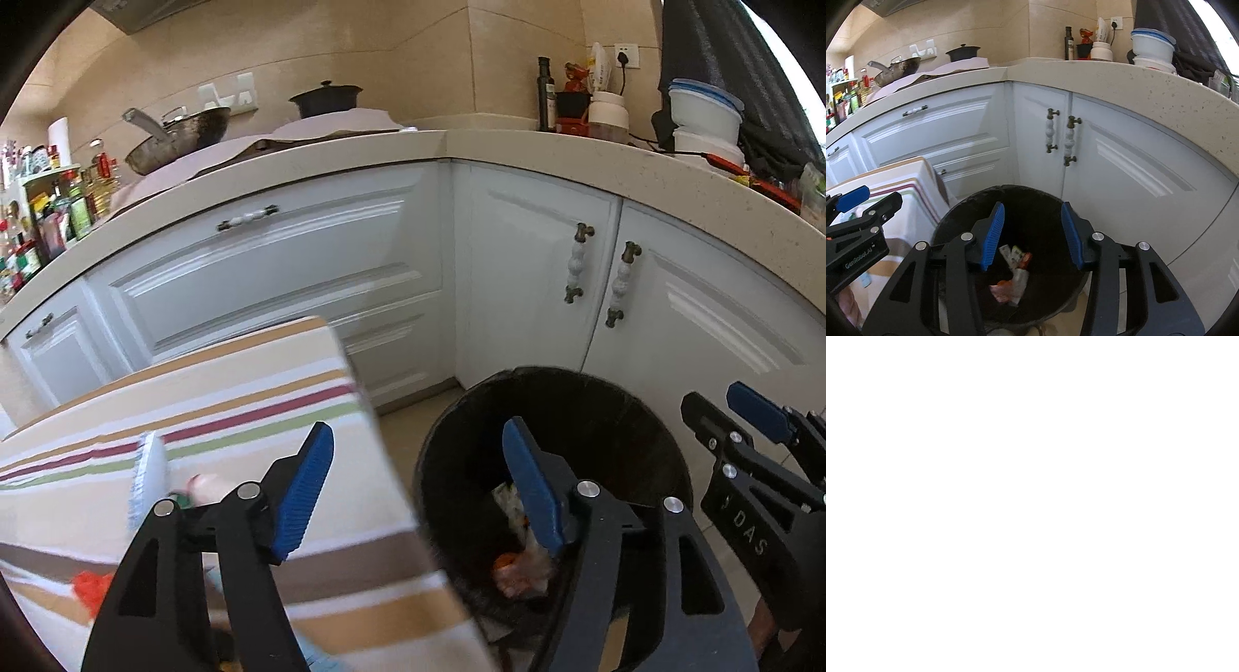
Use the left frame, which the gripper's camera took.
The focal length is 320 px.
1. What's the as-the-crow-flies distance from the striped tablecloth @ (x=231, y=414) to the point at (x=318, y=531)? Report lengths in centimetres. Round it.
Estimated: 13 cm.
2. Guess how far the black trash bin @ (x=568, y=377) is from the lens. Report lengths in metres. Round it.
Maybe 0.33 m.
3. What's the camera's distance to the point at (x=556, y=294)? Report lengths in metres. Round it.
That's 0.46 m.
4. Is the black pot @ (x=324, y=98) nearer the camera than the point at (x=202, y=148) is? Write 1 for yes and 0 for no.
0
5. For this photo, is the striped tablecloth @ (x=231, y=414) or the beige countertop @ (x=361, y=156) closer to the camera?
The striped tablecloth sits closer.
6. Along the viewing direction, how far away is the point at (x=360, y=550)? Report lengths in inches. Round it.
6 in, roughly.
